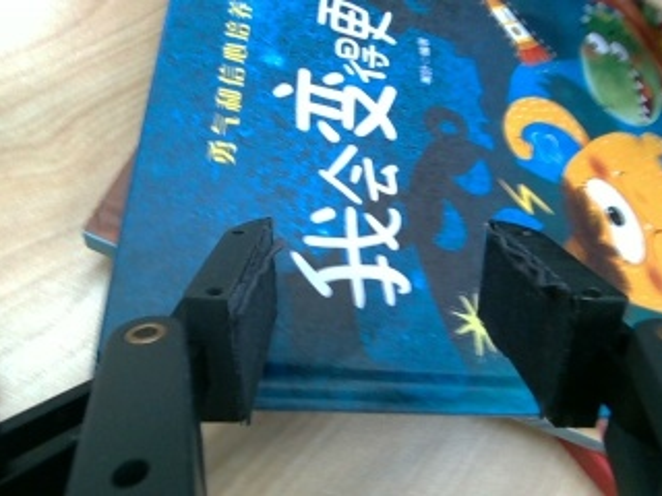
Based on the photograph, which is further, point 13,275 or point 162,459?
point 13,275

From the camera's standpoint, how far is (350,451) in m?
0.136

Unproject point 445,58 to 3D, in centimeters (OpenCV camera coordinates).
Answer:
(4.4, -7.3, 17.2)

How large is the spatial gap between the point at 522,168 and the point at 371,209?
6.7cm

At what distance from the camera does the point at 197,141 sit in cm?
12.6

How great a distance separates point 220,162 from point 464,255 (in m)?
0.079

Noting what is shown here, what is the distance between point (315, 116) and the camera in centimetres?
14.2

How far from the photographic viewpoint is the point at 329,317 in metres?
0.119

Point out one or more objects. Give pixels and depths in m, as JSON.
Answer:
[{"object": "blue book", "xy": [394, 156], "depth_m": 0.146}]

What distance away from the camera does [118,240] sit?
0.366 feet

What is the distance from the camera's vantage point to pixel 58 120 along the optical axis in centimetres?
14.5

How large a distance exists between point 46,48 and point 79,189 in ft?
0.181

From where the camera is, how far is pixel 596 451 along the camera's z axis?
0.502 feet

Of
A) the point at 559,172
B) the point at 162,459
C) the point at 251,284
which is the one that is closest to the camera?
the point at 162,459

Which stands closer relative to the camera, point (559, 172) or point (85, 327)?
point (85, 327)

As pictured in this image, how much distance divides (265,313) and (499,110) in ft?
0.427

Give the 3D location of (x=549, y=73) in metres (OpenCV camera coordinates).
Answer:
(0.094, -0.075, 0.191)

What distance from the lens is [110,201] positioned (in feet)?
0.393
